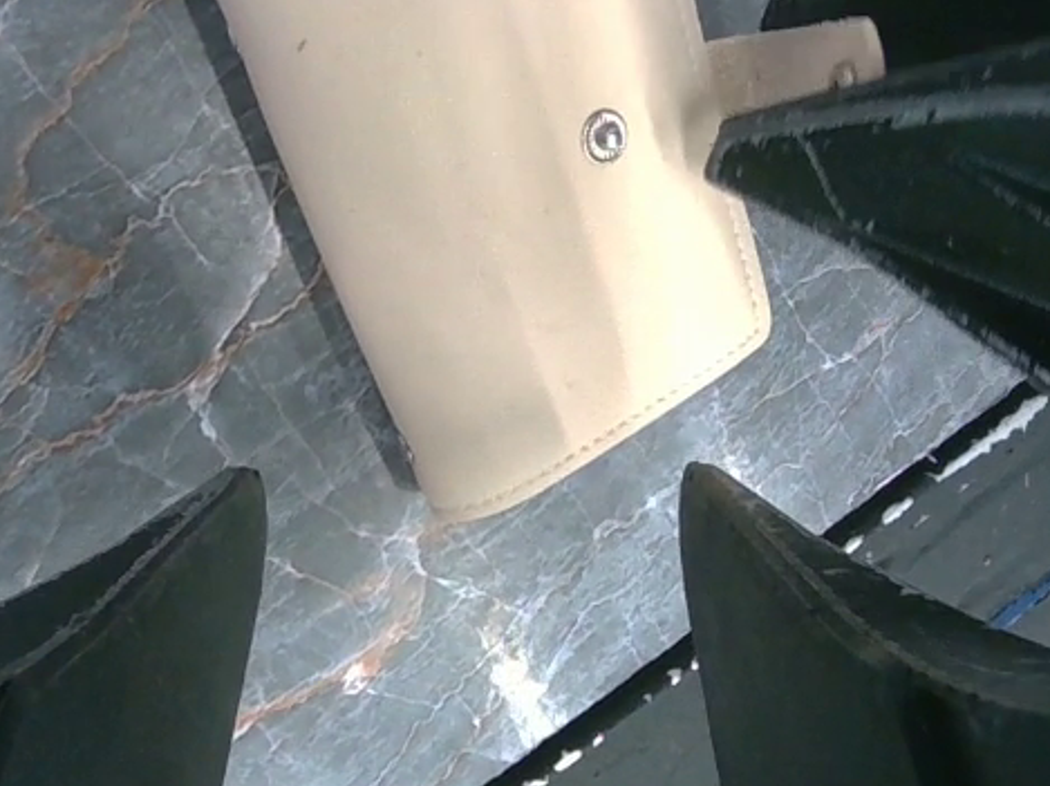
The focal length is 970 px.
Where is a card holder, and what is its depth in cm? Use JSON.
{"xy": [495, 92], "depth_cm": 15.0}
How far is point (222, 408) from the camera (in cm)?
16.3
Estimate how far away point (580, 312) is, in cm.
16.5
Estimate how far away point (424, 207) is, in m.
0.153
